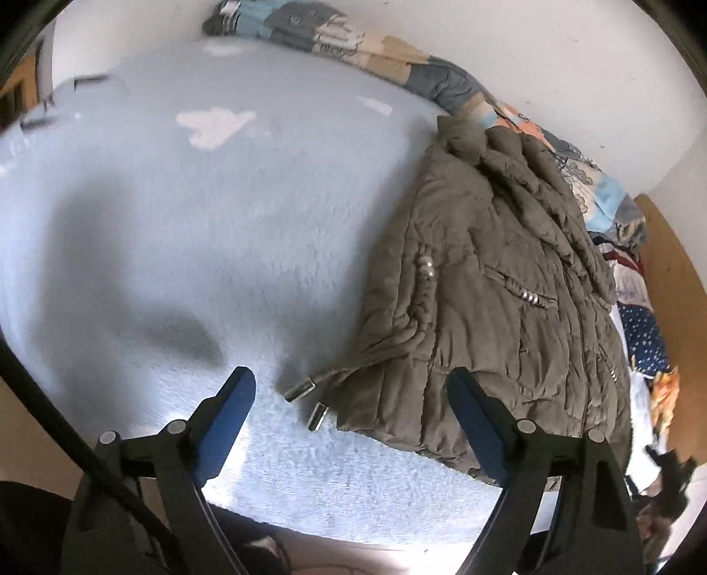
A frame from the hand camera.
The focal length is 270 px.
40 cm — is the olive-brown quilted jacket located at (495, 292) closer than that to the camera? Yes
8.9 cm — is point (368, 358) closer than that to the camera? No
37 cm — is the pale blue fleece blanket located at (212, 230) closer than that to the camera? Yes
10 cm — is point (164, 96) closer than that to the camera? No
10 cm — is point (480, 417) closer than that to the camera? Yes
